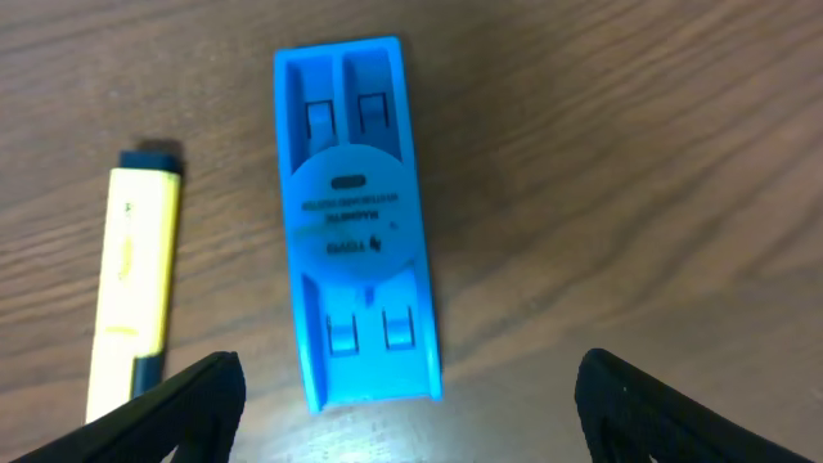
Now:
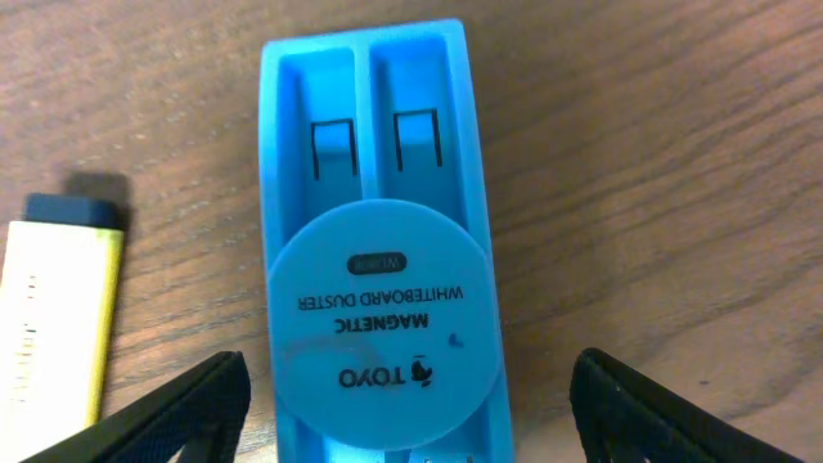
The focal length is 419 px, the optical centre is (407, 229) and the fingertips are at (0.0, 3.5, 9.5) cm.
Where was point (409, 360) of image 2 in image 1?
[368, 236]
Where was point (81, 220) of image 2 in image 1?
[158, 166]
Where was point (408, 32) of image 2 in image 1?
[365, 46]
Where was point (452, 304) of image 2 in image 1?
[392, 204]
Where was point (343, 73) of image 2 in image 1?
[325, 71]
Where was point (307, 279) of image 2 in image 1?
[307, 192]
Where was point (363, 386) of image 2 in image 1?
[341, 252]
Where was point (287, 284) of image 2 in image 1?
[295, 195]
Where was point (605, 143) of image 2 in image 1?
[494, 114]
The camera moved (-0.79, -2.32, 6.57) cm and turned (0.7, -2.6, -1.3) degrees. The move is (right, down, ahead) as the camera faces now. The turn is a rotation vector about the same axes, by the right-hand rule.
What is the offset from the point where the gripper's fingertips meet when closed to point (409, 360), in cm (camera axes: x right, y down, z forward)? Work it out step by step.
Same point in image 1: (368, 236)
Lens distortion: small
Without the rotation = (368, 236) rotated by (-0.7, 2.6, 1.3) degrees = (387, 240)
Shift in y = 240 - 360 = -120 px
Pixels from centre = 240 - 229 = 11 px
Depth = (focal length * move down - pixels from centre * move ahead) / shift = (419 * (-2.32) - 11 * 6.57) / (-120) = (-972.08 - 72.27) / (-120) = -1044.35 / (-120) = 8.7 cm
Right of the camera = (x - centre x) * depth / focal length = (409 - 407) * 8.7 / 419 = 0.0 cm
Down from the camera = (y - centre y) * depth / focal length = (360 - 229) * 8.7 / 419 = 2.7 cm
From the fingertips = (right, down, depth) - fingertips = (0.0, 2.7, 8.7) - (0.0, 3.5, 9.5) = (0.0, -0.8, -0.8) cm
Would closing now pinch that exact spot? maybe
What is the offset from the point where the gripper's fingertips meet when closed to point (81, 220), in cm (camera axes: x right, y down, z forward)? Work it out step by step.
Same point in image 1: (158, 166)
Lens distortion: small
Without the rotation = (158, 166) rotated by (-0.7, 2.6, 1.3) degrees = (185, 167)
Shift in x = 185 - 81 = 104 px
Pixels from centre = 185 - 407 = -222 px
Depth = (focal length * move right - pixels from centre * move ahead) / shift = (419 * (-0.79) - (-222) * 6.57) / 104 = (-331.01 - (-1458.54)) / 104 = 1127.53 / 104 = 10.8 cm
Right of the camera = (x - centre x) * depth / focal length = (81 - 407) * 10.8 / 419 = -8.4 cm
Down from the camera = (y - centre y) * depth / focal length = (220 - 229) * 10.8 / 419 = -0.2 cm
From the fingertips = (right, down, depth) - fingertips = (-8.4, -0.2, 10.8) - (0.0, 3.5, 9.5) = (-8.4, -3.7, 1.3) cm
Would closing now pinch that exact spot? no
